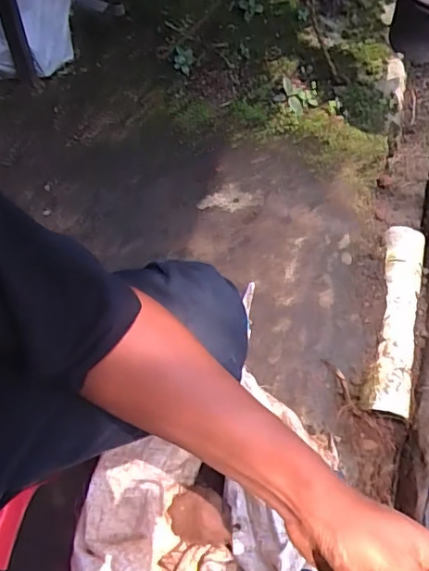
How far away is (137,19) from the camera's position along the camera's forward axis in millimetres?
1276

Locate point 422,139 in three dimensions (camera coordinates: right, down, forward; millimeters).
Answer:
(518, -366, 1309)

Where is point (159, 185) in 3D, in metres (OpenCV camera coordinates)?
(-0.103, -0.190, 0.998)

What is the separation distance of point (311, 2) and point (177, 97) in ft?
1.508

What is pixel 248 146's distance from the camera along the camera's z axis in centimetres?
113.2

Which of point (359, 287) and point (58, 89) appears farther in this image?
point (58, 89)

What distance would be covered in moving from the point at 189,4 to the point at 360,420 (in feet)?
3.692

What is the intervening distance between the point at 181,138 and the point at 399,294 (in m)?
0.553

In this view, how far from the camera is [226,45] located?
49.04 inches

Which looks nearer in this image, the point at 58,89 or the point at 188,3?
the point at 58,89

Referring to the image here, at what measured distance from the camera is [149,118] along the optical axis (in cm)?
113.7

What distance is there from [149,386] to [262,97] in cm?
96.1

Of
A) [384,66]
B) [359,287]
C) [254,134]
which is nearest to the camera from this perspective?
[359,287]

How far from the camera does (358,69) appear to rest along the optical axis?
4.112 ft

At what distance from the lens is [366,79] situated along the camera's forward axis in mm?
1242

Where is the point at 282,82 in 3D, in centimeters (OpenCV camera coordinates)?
(15.6, -46.9, 120.9)

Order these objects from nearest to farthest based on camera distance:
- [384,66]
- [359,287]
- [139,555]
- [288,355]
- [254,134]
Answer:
[139,555], [288,355], [359,287], [254,134], [384,66]

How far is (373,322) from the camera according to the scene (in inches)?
39.75

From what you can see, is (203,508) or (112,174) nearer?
(203,508)

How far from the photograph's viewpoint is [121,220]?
96.3cm

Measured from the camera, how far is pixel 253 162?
111.6 centimetres

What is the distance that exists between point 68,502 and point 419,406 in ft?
1.976

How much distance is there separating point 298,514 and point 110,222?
0.701 m
